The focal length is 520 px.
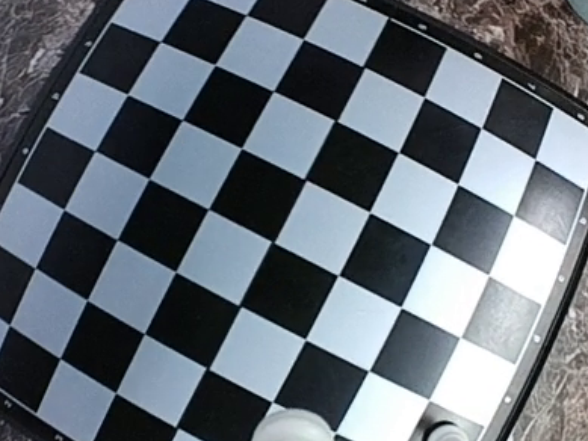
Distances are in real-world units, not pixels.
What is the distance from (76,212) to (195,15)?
0.11 m

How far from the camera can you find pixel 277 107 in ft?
0.78

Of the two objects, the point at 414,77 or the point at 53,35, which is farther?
the point at 53,35

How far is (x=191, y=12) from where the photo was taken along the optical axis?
0.24 m

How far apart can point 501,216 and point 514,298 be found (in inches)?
1.52

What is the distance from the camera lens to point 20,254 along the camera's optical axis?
227mm

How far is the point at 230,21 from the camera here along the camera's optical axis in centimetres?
24.5

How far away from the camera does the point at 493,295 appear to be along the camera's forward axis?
22.6 centimetres

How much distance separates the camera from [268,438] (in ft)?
0.37

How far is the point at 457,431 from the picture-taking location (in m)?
0.21

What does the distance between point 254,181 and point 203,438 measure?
0.12 m

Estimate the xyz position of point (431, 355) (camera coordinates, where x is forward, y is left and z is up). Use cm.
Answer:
(22.2, -6.2, -6.0)

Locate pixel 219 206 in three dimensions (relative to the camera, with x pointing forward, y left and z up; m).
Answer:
(0.231, 0.033, 0.006)

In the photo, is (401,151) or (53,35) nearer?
(401,151)

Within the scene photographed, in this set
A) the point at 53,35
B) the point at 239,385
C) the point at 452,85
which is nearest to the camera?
the point at 239,385

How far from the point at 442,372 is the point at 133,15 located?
23.0 cm

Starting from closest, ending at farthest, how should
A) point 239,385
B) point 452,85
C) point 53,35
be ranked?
point 239,385 < point 452,85 < point 53,35

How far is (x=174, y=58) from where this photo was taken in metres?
0.24

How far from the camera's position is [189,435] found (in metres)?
0.22

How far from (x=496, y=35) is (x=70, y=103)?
0.754 feet

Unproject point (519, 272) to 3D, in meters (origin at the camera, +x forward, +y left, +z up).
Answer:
(0.228, -0.106, -0.024)

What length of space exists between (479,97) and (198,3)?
0.486ft

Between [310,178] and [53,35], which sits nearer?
[310,178]
